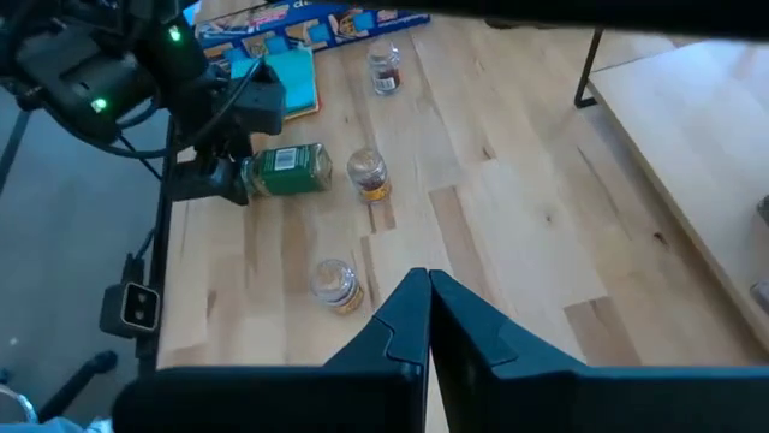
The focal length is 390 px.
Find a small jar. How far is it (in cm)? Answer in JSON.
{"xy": [382, 52], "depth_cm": 48.4}
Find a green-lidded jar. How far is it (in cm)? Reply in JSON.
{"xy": [286, 170], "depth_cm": 43.9}
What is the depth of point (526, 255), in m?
0.39
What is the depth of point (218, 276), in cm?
43.7
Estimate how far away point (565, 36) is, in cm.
52.7
